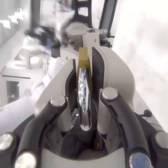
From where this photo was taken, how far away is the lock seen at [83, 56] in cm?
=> 11.5 centimeters
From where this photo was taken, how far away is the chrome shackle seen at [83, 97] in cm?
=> 10.7 centimeters
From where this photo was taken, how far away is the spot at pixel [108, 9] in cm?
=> 128.6 centimeters
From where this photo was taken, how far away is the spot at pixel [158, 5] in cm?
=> 31.0 centimeters
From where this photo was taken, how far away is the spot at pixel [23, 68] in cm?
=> 559.1 centimeters
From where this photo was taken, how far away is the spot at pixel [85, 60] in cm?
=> 11.2 centimeters
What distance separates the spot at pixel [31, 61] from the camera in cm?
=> 560.2 centimeters
